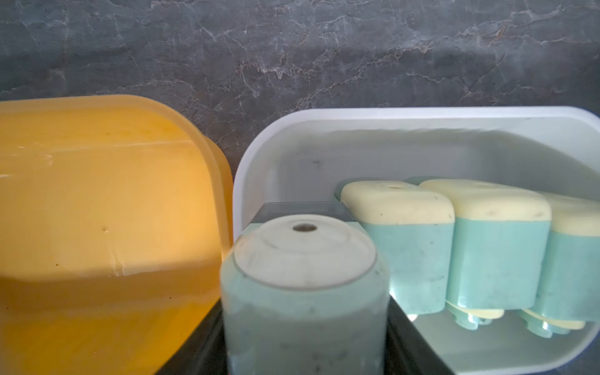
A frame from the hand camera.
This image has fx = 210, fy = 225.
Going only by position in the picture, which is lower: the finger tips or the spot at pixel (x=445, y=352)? The spot at pixel (x=445, y=352)
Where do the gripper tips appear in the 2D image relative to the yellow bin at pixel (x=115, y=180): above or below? Below
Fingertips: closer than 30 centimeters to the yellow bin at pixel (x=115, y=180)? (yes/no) Yes
